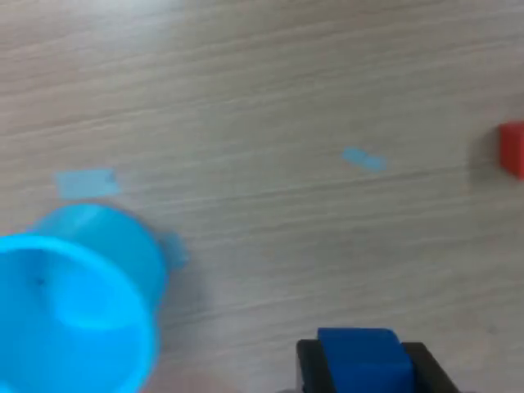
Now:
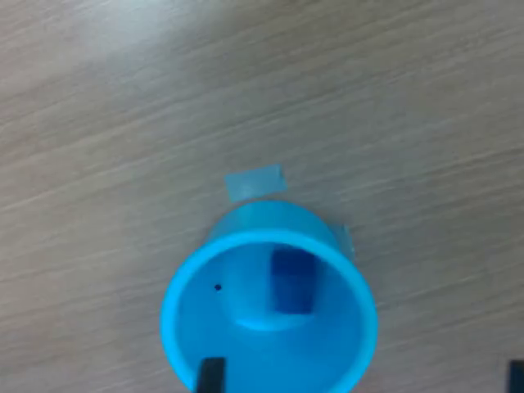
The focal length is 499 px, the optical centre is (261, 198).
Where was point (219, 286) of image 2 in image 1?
[42, 280]
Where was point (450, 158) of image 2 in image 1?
[273, 185]
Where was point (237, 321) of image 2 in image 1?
[59, 315]
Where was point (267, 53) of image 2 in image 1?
[97, 59]
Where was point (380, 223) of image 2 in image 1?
[206, 238]
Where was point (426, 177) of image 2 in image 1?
[251, 200]
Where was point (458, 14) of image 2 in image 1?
[284, 49]
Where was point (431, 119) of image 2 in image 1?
[256, 145]
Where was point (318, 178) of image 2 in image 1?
[147, 188]
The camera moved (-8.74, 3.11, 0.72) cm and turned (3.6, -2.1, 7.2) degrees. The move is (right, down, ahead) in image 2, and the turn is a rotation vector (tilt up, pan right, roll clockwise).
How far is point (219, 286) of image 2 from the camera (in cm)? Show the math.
In image 1: (42, 280)
Lens distortion: small
With the camera's turn undone = (42, 280) rotated by (-3.6, 2.1, -7.2) degrees = (74, 337)
Disparity in x = 74 − 219 = -145 px
Pixels from centre = 74 − 261 = -187 px
Depth = (focal length × move right − pixels from centre × move ahead) / disparity = (499 × (-8.74) − (-187) × 0.72) / (-145) = (-4361.26 − (-134.64)) / (-145) = -4226.62 / (-145) = 29.1 cm
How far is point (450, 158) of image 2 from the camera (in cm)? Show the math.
In image 1: (273, 185)
Lens distortion: small
With the camera's turn undone = (273, 185) rotated by (-3.6, 2.1, -7.2) degrees = (292, 214)
Disparity in x = 292 − 450 = -158 px
Pixels from centre = 292 − 261 = 31 px
Depth = (focal length × move right − pixels from centre × move ahead) / disparity = (499 × (-8.74) − 31 × 0.72) / (-158) = (-4361.26 − 22.32) / (-158) = -4383.58 / (-158) = 27.7 cm
